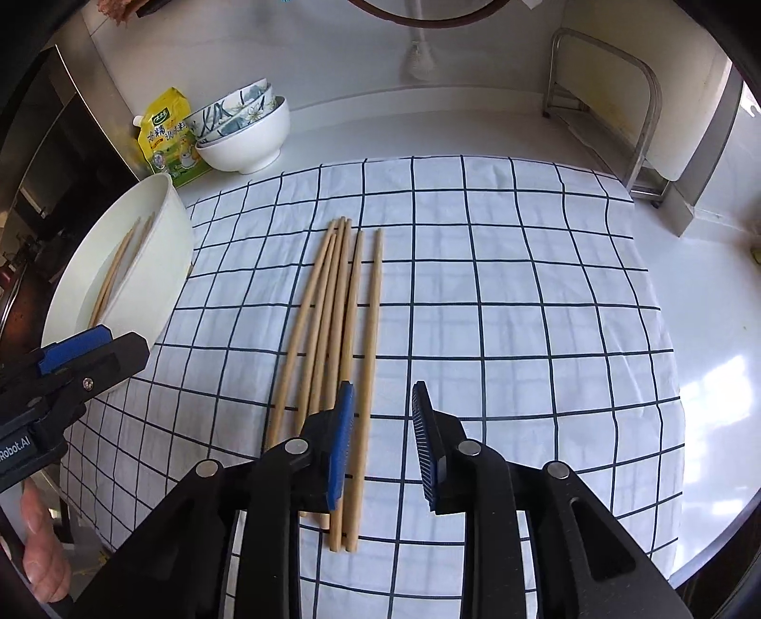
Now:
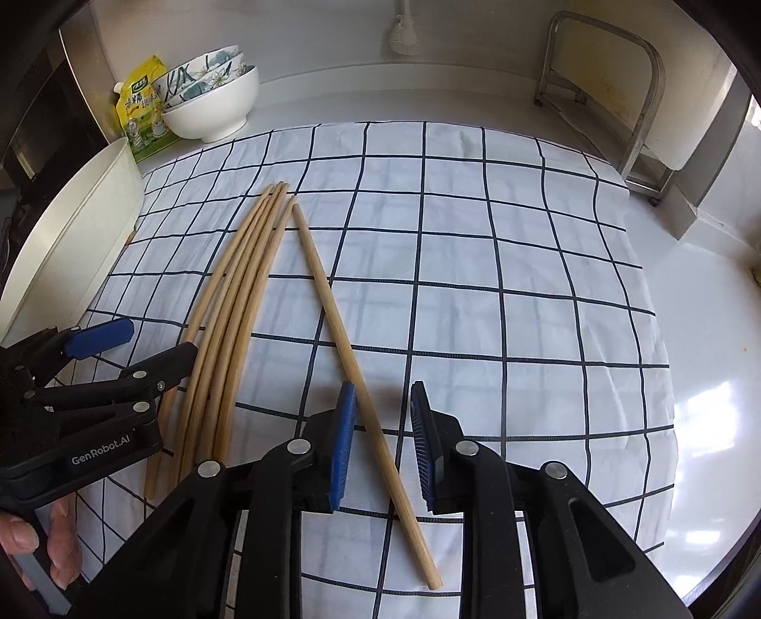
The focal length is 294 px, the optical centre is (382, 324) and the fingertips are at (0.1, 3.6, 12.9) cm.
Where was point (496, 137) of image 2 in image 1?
[523, 167]
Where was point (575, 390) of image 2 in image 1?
[601, 375]
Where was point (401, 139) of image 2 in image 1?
[444, 174]
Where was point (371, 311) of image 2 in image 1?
[448, 329]
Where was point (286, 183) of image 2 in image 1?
[348, 218]
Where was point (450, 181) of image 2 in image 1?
[489, 211]
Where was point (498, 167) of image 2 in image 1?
[527, 195]
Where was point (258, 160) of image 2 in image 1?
[313, 195]
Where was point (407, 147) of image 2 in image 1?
[450, 181]
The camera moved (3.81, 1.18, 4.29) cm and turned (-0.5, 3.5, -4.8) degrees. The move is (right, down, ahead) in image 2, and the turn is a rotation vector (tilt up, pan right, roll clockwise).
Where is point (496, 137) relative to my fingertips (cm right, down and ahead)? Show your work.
Same point in image 1: (523, 167)
Lens distortion: too large to triangulate
Estimated depth: about 18.3 cm
Right of the camera: about 9.0 cm
Down from the camera: about -14.7 cm
Offset = (right, down, depth) - fingertips = (9.0, -14.7, 18.3) - (0.1, 3.6, 12.9) = (8.9, -18.3, 5.4) cm
Between the fingers? no
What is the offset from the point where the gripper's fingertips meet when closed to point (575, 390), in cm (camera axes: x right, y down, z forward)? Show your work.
Same point in image 1: (601, 375)
Lens distortion: too large to triangulate
Estimated depth: about 12.4 cm
Right of the camera: about 9.9 cm
Down from the camera: about 3.4 cm
Offset = (right, down, depth) - fingertips = (9.9, 3.4, 12.4) - (0.1, 3.6, 12.9) = (9.8, -0.2, -0.5) cm
Between the fingers? no
